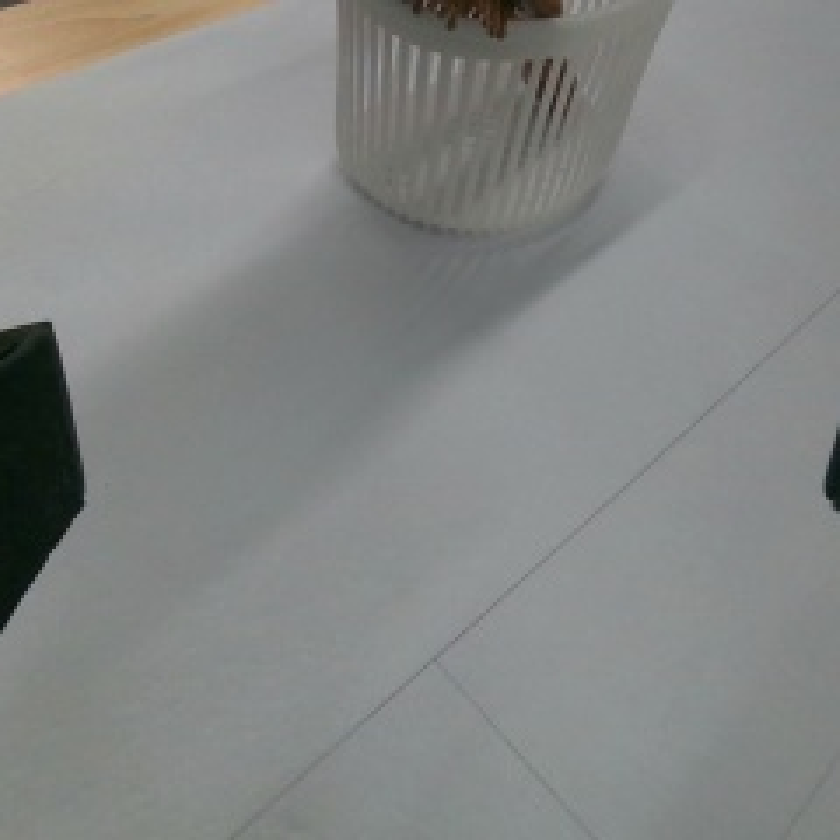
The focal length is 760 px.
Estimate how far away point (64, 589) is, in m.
0.211
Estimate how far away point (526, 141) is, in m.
0.269
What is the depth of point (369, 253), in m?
0.297
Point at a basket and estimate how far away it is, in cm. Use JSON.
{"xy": [488, 106], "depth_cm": 25.3}
